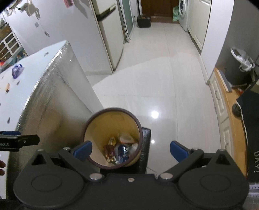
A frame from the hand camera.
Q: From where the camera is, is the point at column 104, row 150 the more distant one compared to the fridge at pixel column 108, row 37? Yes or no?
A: no
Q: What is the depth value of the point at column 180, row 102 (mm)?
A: 1046 millimetres
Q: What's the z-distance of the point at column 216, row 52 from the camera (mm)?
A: 805 millimetres
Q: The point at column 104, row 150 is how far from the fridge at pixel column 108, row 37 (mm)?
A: 1034 millimetres
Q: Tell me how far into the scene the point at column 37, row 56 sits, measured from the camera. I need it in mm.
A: 429 millimetres
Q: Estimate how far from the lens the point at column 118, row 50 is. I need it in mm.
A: 1358 millimetres
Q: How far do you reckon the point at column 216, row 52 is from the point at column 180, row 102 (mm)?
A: 611 millimetres
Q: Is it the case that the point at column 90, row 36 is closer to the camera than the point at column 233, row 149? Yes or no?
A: no
